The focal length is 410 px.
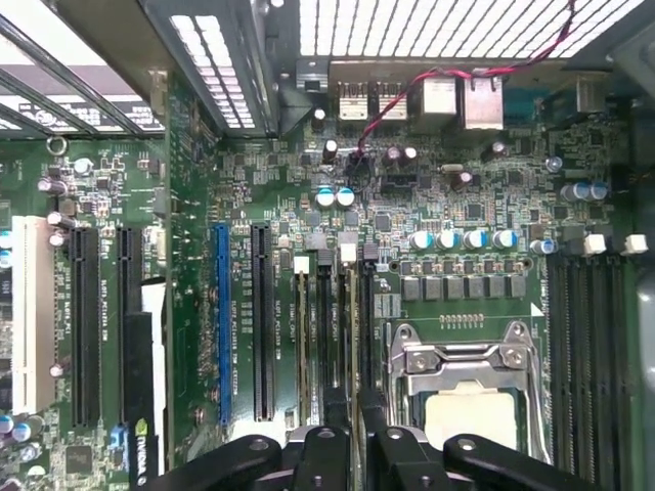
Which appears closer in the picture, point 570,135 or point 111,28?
point 111,28

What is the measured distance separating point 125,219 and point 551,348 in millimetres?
216

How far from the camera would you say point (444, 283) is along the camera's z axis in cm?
19.3

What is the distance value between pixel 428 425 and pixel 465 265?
77 millimetres

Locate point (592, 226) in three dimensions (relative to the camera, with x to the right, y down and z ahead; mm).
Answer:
(132, -12, 199)

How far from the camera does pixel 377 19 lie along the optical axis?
0.448ft

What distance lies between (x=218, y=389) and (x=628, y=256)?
199 millimetres

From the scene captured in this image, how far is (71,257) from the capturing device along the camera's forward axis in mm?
182

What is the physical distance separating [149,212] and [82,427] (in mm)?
105

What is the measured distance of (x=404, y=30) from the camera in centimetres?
14.3

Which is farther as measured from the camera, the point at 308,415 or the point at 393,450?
the point at 308,415

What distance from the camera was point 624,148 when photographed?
0.205 metres

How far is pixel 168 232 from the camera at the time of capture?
122mm

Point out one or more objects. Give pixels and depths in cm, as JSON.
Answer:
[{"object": "motherboard", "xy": [409, 204], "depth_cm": 19.8}]

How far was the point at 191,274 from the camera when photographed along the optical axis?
142 millimetres

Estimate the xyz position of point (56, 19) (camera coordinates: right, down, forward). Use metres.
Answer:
(-0.068, -0.059, 0.102)

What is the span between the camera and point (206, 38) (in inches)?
4.25
